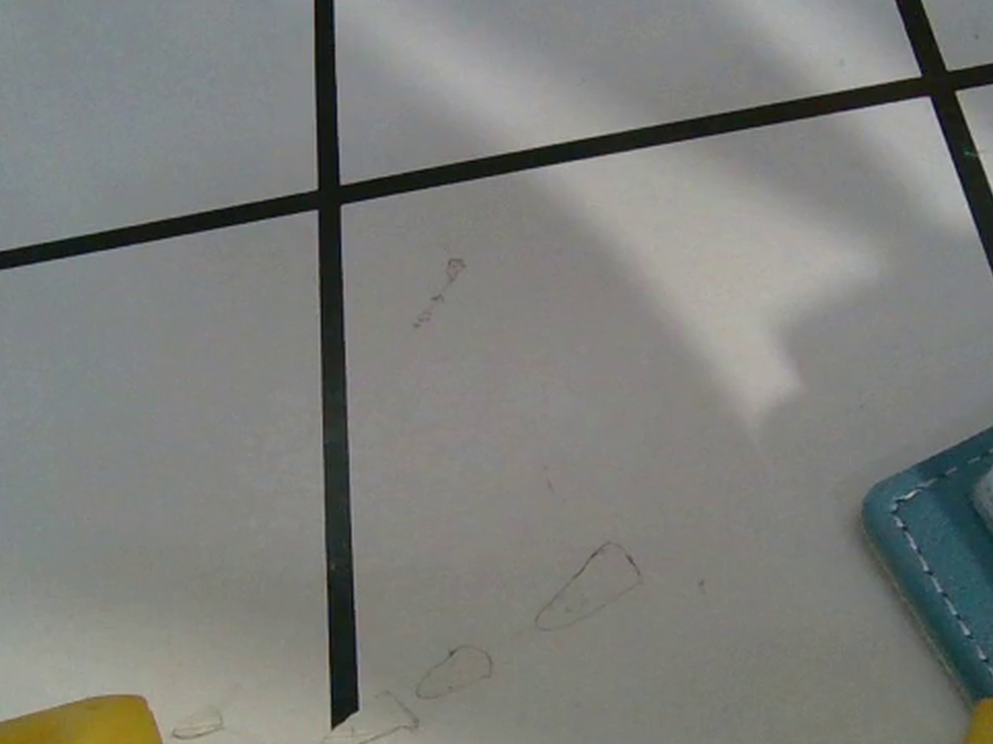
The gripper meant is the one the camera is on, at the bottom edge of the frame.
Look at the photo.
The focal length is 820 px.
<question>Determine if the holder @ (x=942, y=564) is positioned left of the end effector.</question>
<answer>No</answer>
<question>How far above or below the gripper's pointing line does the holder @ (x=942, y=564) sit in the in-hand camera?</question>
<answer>Approximately 1.5 cm up.</answer>
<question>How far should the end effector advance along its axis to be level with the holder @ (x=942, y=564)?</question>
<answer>About 1.4 cm along the axis.</answer>
